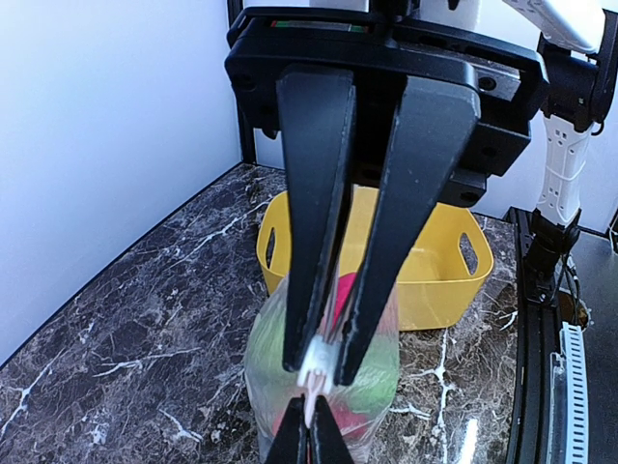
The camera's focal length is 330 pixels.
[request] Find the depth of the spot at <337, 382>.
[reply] 80 mm
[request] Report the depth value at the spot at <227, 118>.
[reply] 826 mm
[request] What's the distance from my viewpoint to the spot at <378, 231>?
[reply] 74 mm
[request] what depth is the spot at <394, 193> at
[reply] 73 mm
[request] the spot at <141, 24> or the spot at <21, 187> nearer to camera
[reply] The spot at <21, 187>
